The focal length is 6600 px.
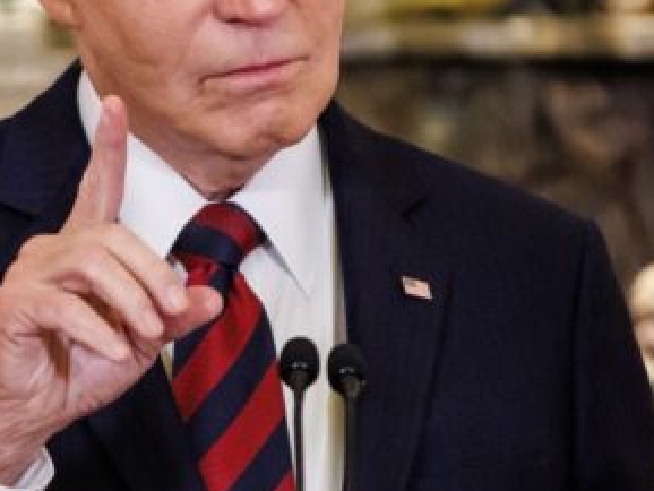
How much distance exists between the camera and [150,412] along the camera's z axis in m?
4.99

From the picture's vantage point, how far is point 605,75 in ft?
65.3

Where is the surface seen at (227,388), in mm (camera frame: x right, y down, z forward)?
(-76, 109, 5033)

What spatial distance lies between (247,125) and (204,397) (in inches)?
8.4

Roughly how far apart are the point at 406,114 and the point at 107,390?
15090 mm

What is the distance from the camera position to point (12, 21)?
62.3 ft

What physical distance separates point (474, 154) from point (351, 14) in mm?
593

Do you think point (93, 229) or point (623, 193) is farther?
point (623, 193)

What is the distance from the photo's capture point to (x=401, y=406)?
16.7 ft

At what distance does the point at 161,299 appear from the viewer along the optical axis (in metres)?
4.20

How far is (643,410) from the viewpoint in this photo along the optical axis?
5373 mm

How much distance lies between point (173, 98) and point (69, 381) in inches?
27.6

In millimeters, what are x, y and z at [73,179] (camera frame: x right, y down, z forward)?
(-205, -53, 5334)

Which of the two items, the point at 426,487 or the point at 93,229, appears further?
the point at 426,487

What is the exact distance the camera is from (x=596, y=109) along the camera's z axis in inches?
780

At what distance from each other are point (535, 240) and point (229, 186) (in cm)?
37

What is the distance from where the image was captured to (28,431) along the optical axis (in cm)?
445

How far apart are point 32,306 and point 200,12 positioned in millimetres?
699

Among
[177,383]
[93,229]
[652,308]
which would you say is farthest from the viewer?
[652,308]

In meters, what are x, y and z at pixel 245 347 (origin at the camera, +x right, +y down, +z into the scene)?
(-0.06, 0.08, 5.07)

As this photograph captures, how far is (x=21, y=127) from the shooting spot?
542cm

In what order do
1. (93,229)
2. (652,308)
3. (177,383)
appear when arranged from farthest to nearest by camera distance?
1. (652,308)
2. (177,383)
3. (93,229)

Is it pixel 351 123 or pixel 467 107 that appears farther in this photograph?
pixel 467 107
